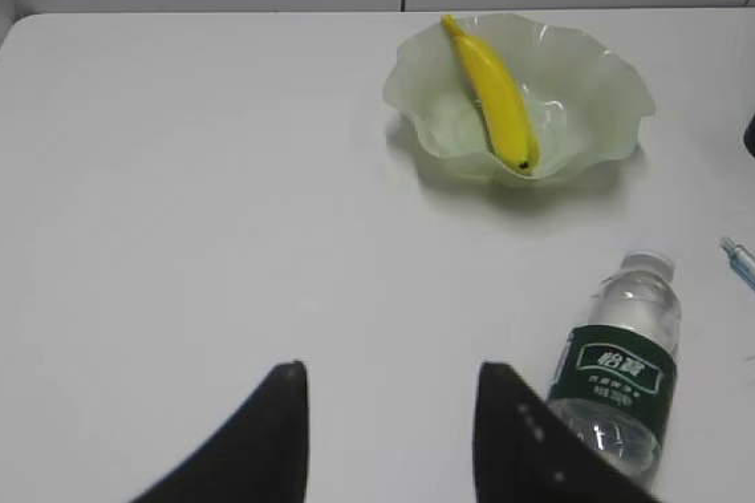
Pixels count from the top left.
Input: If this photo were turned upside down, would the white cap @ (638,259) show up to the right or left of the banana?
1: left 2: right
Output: 1: left
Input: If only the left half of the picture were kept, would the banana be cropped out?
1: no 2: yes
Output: 2: yes
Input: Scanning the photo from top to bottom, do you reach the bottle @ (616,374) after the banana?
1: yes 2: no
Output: 1: yes
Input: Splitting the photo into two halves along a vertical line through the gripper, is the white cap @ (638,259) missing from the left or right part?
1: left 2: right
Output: 1: left
